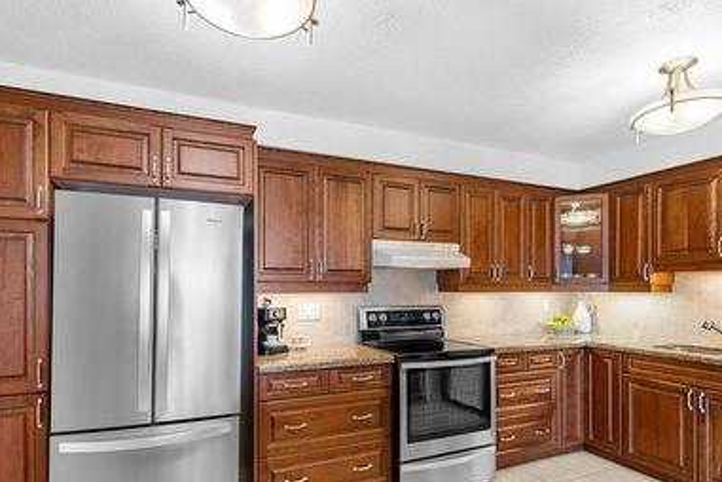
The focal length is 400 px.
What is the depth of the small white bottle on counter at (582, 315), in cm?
376.9
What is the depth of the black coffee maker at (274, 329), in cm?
264.8
